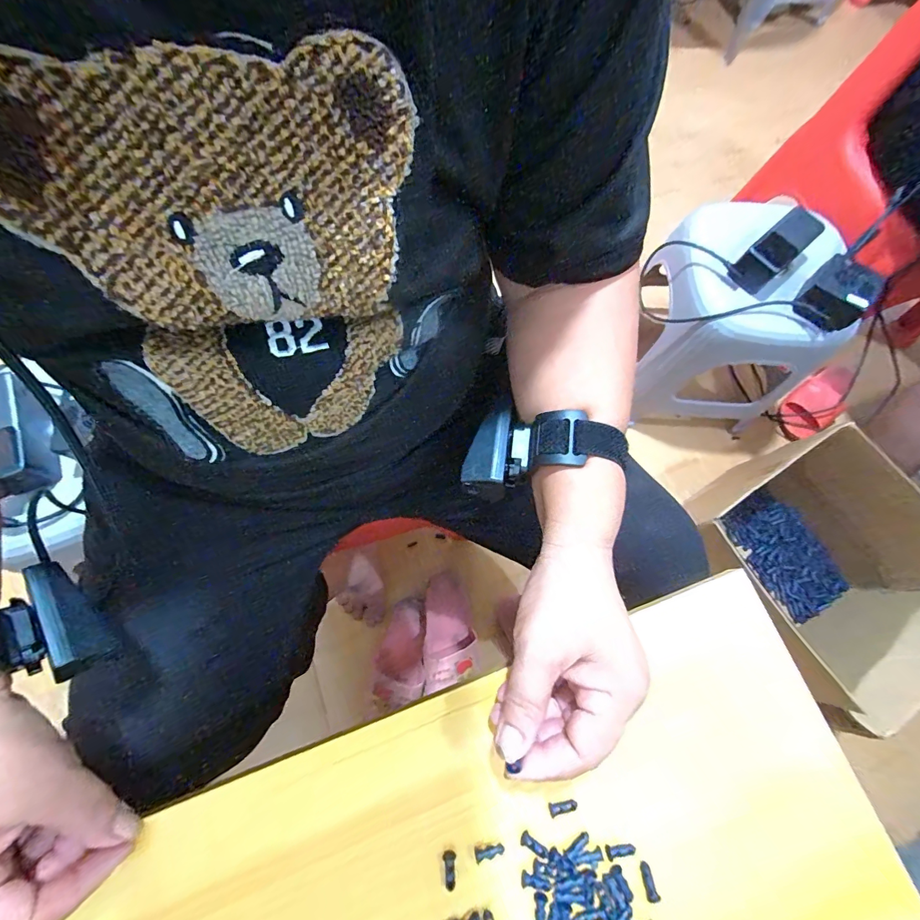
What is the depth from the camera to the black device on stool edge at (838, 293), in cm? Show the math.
Edges: (860, 264), (816, 327)
Physical size parallel to the image plane ≈ 10.8 cm
Apparent size = √((860 - 816)² + (327 - 264)²) = 77 px
Focal length ≈ 410 px
Depth = focal length × physical size / apparent size = 410 × 10.8 / 77 = 57.5 cm
